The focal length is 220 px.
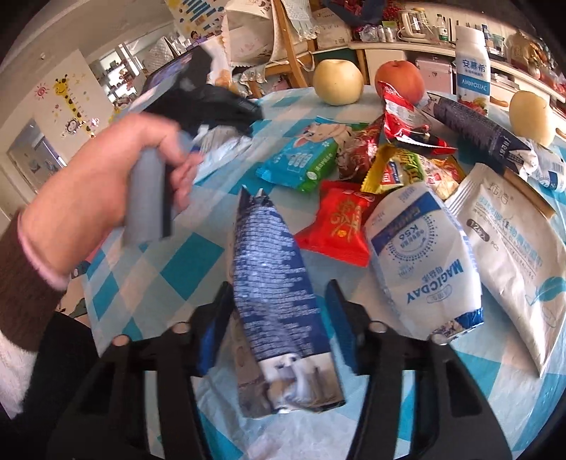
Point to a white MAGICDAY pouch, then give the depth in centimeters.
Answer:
[424, 254], 9.1 centimeters

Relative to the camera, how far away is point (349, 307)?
89 millimetres

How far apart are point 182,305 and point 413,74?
0.373 metres

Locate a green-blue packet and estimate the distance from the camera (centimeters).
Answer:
(301, 159), 18.7 centimeters

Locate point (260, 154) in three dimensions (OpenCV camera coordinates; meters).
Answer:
(-0.024, -0.096, 0.261)

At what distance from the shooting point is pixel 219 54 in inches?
38.30

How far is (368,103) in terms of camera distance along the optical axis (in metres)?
0.268

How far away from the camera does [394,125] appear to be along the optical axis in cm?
13.8

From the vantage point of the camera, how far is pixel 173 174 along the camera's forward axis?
0.151 m

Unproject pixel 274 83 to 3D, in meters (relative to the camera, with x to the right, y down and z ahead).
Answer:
(-0.045, -1.219, 1.491)

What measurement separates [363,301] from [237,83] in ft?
5.236

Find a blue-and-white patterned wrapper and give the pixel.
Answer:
(273, 282)

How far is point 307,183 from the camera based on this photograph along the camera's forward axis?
178 mm

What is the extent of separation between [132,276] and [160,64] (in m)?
1.420

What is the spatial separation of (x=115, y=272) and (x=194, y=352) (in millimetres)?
247

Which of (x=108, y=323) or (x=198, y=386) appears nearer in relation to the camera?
(x=198, y=386)

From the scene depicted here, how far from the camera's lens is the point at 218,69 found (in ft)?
3.431

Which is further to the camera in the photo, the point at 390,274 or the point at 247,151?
the point at 247,151

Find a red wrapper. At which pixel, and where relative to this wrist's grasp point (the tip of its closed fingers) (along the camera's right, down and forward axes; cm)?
[339,222], offset (3.4, -4.1, -0.7)

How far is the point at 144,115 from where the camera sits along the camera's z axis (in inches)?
4.53

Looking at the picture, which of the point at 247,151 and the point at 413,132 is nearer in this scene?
the point at 413,132
